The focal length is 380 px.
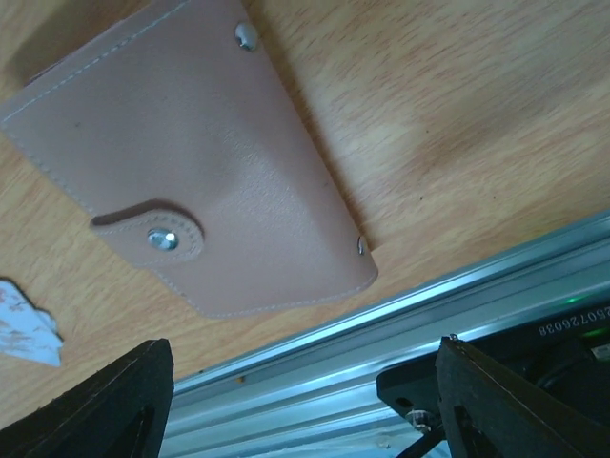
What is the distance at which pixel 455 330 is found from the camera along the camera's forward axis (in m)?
0.165

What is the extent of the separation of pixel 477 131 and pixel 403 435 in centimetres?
19.6

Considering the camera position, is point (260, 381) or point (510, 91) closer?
point (510, 91)

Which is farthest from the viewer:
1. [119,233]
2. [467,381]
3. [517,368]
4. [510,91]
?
[517,368]

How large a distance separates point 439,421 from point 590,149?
161mm

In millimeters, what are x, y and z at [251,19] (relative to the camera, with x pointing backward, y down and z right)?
(-95, -53, -13)

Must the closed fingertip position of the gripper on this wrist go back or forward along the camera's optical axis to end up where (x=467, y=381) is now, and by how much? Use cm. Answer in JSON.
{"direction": "back", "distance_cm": 1.8}

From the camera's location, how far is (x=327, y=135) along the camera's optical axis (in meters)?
0.114

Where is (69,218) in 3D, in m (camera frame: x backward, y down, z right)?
(-0.145, -0.003, -0.091)

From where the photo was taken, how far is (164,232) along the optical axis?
4.68 inches

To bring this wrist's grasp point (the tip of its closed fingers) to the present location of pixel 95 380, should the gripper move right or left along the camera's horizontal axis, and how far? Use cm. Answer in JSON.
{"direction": "left", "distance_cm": 4.0}

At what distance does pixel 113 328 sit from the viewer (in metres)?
0.194

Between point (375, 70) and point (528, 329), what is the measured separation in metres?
0.130

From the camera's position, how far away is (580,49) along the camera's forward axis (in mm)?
93

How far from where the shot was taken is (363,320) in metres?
0.175

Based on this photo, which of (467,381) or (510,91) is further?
(510,91)

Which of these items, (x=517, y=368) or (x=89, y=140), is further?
(x=517, y=368)

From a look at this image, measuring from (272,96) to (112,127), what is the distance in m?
0.044

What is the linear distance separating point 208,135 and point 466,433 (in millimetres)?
94

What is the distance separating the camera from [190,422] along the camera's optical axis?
257mm

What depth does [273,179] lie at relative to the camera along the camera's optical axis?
0.107 meters

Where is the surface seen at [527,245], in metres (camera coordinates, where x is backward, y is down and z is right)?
(-0.135, 0.007, 0.082)

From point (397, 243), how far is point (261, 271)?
51 mm

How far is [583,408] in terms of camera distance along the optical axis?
0.137 meters

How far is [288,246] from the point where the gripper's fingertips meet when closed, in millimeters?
39

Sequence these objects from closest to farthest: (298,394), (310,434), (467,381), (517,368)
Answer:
(467,381) → (517,368) → (298,394) → (310,434)

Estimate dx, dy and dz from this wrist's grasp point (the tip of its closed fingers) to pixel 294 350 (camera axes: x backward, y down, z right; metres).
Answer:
(-0.107, 0.033, -0.005)
